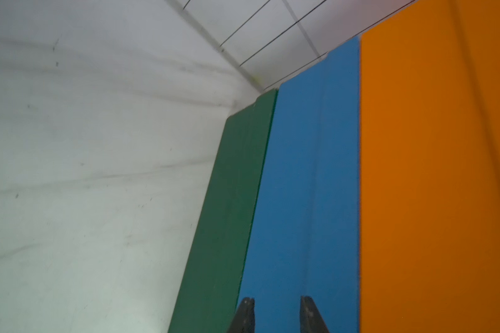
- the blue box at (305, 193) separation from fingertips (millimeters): 125
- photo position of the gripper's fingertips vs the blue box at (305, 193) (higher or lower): lower
